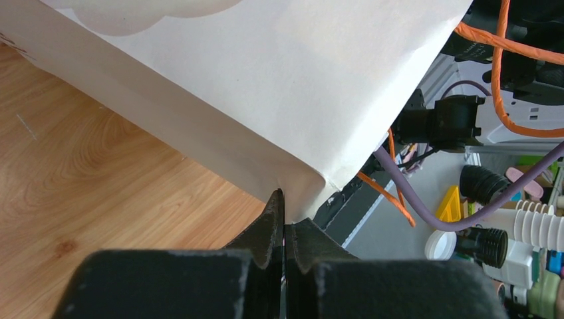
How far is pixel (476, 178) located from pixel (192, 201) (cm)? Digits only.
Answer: 72.5
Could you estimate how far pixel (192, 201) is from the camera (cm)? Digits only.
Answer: 31.4
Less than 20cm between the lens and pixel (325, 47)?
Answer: yes
